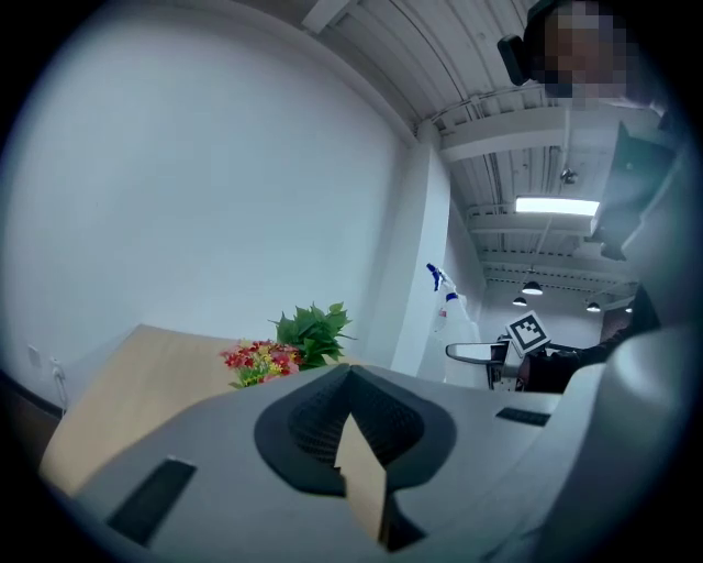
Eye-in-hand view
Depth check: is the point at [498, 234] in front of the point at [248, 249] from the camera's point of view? no
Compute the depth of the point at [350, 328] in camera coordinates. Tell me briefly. The depth of the point at [350, 328] is 1.261 m.
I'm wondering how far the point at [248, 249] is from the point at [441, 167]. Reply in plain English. Straight-line distance, the point at [441, 167] to the point at [248, 249]: 2.062 m.
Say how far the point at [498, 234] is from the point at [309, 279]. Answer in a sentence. The actual distance between the point at [498, 234] and the point at [309, 279] is close to 4.920 m.
